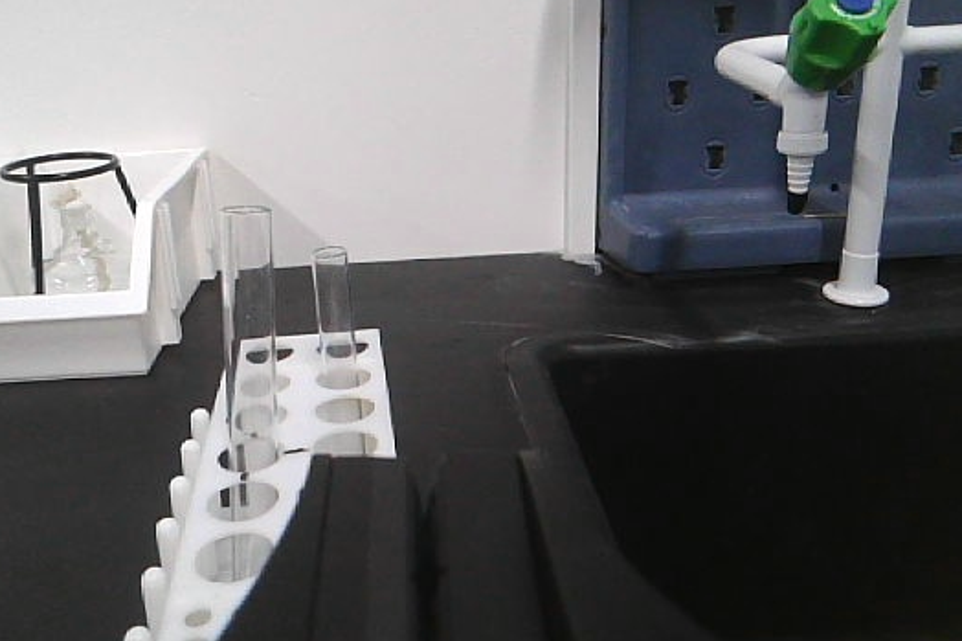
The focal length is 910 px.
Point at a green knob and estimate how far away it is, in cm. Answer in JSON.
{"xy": [838, 30], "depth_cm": 42.2}
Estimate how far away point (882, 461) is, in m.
0.653
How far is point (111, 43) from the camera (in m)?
0.751
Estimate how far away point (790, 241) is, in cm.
70.8
